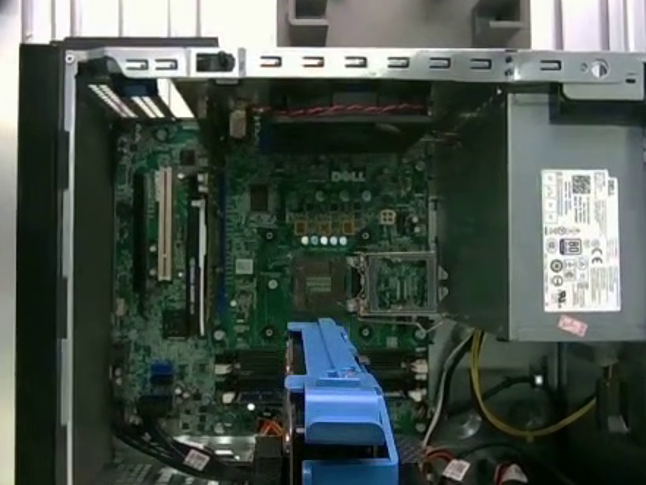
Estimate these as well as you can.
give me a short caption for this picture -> inside an open dell desktop computer
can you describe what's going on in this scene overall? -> it's a view down into an opened desktop pc case, with a green circuit board in the middle and a grey metal box with a white label on the right. a bright blue plastic part sticks up at the bottom center, and loose cables run along the lower edge.
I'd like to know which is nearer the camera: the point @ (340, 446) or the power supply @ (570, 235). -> the point @ (340, 446)
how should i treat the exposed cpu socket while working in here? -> keep fingers and tools off its contacts, since the tiny pins bend easily.
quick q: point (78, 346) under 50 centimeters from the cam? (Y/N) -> Y
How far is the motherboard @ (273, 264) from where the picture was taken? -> 45.1 centimeters
